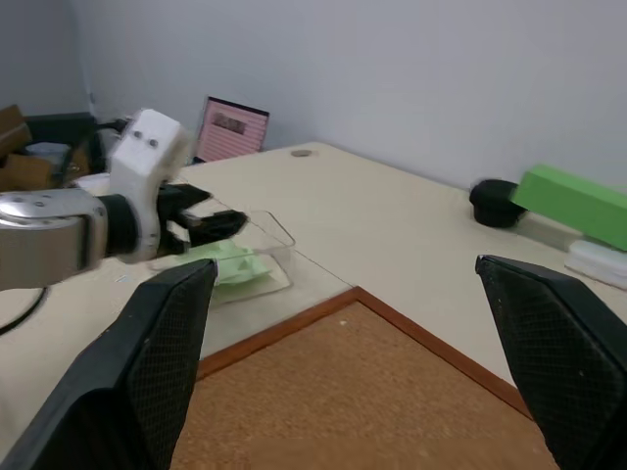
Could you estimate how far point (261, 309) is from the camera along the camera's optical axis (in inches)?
14.83

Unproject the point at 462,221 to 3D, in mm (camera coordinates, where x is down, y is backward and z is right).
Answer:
(-20, -569, 228)

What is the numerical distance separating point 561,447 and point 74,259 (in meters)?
0.262

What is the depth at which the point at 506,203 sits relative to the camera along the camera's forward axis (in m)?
0.534

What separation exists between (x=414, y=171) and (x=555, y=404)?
739mm

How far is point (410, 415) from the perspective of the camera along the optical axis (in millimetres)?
267

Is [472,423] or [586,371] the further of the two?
[472,423]

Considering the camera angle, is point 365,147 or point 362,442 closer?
point 362,442

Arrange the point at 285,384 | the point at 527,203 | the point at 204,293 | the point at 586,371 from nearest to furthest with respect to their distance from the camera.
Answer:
the point at 586,371, the point at 204,293, the point at 285,384, the point at 527,203

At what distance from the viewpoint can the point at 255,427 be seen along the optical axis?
257 mm

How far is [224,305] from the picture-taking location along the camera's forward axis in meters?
0.378

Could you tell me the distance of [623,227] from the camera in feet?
1.467

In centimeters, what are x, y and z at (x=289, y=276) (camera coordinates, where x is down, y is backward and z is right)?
(4.6, -43.3, -2.2)

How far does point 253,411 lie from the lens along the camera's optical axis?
26.8cm

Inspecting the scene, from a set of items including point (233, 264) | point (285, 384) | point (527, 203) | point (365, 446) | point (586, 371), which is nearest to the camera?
point (586, 371)

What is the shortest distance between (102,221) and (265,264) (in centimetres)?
18.9

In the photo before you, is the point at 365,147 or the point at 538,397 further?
the point at 365,147

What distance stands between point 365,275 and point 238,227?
151 millimetres

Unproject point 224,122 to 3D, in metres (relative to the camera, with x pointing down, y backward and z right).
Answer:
(-0.326, -1.112, -0.244)

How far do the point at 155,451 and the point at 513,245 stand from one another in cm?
53.8

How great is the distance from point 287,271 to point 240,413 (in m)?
0.195

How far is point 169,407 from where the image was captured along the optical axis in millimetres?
70

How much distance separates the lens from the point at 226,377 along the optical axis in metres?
0.294
